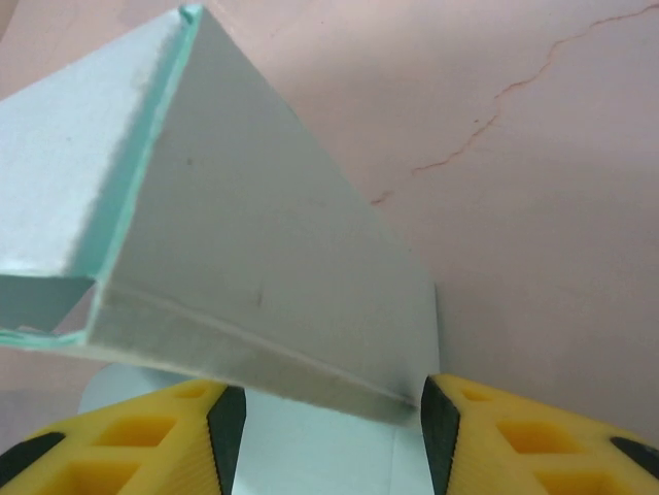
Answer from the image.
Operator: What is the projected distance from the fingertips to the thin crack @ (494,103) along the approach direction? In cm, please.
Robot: That'd be 7.0 cm.
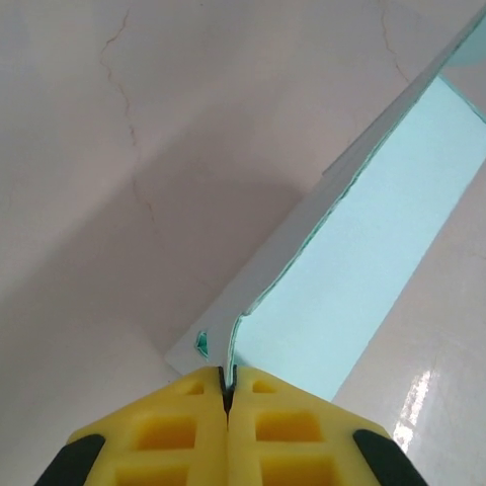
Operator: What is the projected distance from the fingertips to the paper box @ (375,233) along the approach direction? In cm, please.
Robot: That'd be 5.3 cm.
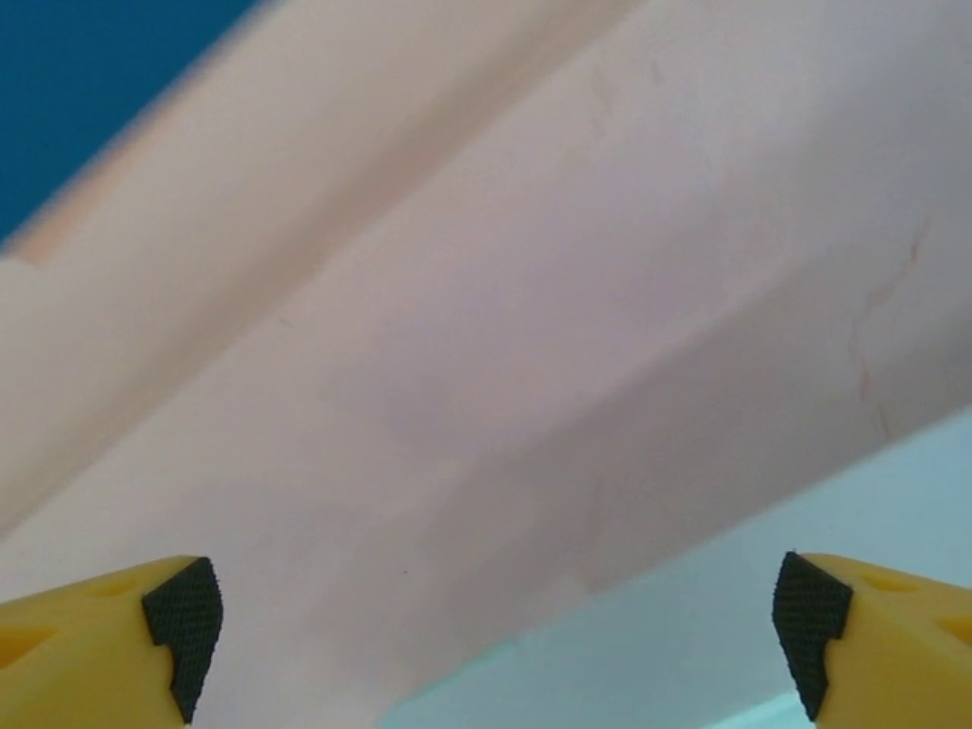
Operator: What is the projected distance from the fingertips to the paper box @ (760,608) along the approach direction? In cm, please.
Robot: That'd be 10.0 cm.
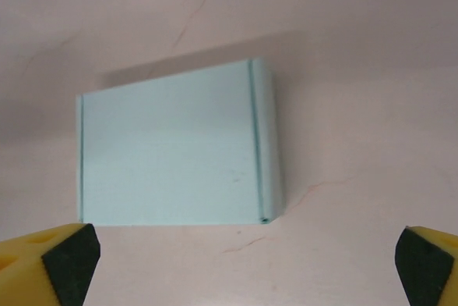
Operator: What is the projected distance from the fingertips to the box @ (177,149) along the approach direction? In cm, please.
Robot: That'd be 10.9 cm.
